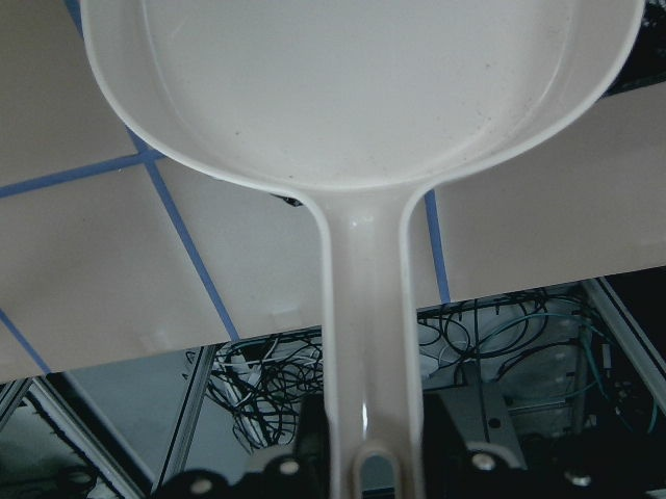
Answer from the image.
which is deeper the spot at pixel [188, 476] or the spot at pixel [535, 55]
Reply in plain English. The spot at pixel [535, 55] is further away.
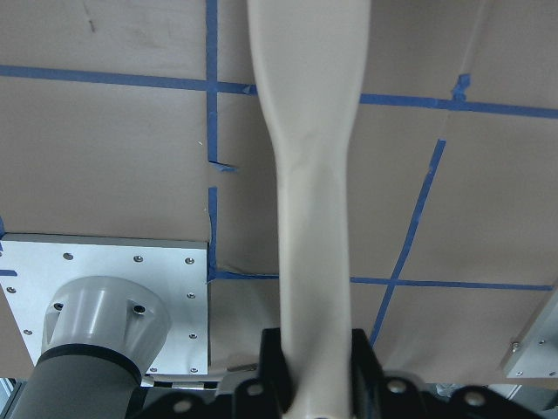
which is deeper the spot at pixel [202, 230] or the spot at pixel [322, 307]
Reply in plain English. The spot at pixel [202, 230] is further away.
